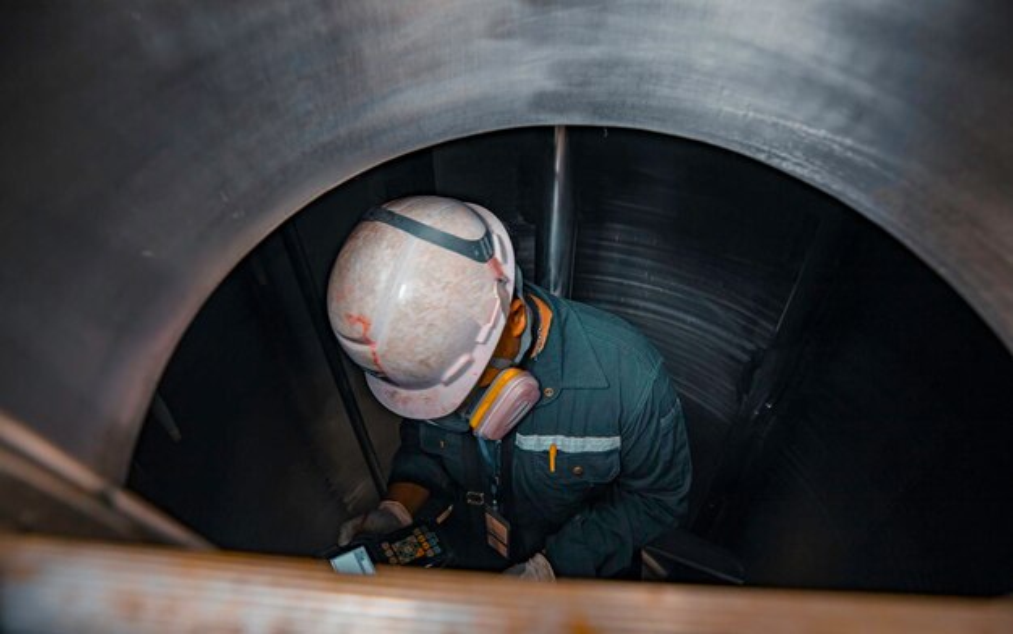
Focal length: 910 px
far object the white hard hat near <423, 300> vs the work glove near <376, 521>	the work glove
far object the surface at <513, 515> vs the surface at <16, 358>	the surface at <513, 515>
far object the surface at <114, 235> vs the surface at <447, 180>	the surface at <447, 180>
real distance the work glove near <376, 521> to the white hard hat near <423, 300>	46.8 cm
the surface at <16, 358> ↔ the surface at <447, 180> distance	84.2 cm
